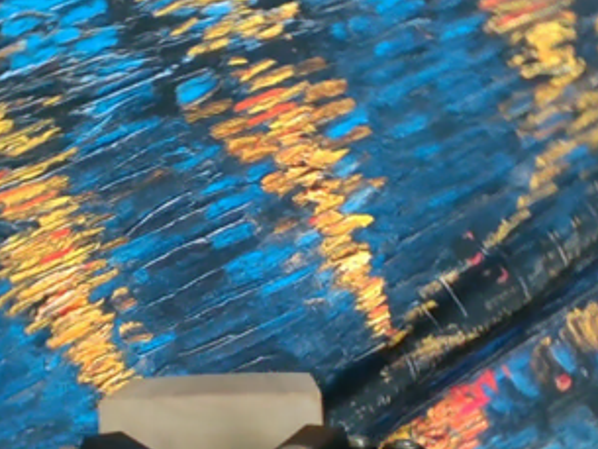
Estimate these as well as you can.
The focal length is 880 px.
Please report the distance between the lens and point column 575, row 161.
487 millimetres
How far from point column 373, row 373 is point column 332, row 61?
165 millimetres
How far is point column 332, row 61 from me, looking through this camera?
462 millimetres
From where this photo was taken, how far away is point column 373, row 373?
474 millimetres
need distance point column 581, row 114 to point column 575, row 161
25 millimetres
